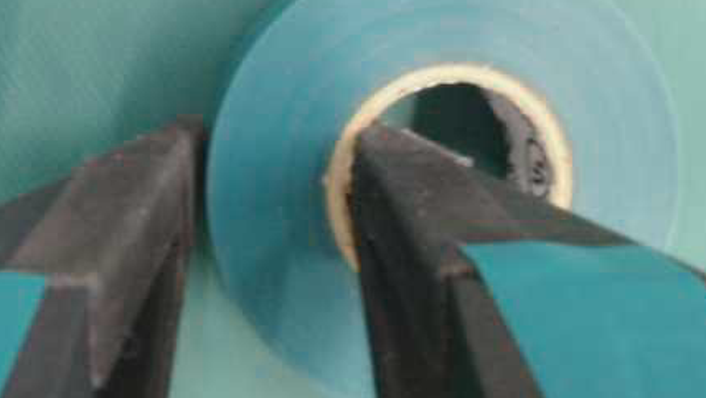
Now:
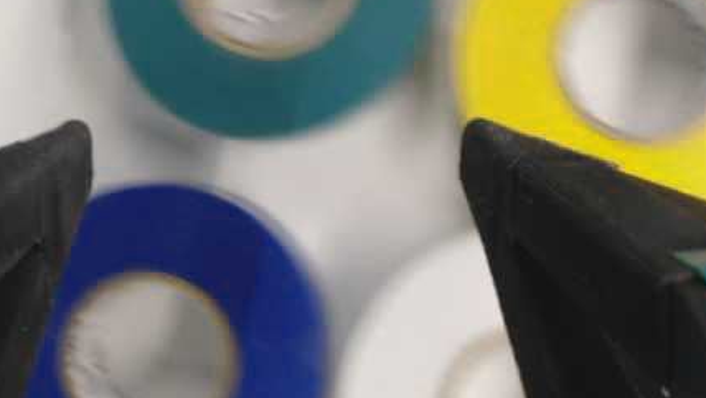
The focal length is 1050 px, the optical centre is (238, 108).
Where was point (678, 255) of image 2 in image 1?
on the gripper
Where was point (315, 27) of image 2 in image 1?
out of view
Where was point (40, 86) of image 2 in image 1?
out of view
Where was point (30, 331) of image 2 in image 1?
on the gripper
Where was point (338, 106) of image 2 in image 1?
out of view
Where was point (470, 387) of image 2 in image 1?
out of view
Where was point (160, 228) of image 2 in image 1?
out of view
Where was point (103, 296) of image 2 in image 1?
out of view
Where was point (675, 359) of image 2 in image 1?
on the gripper
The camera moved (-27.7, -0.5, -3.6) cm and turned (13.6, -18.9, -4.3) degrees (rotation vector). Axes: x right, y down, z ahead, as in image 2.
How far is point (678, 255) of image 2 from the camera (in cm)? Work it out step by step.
Match in image 1: it moves with the camera, so can't triangulate
Depth by eye ≈ 9.9 cm
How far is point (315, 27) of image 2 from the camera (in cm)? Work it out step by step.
Match in image 1: out of view, so can't triangulate
Depth by eye ≈ 21.1 cm
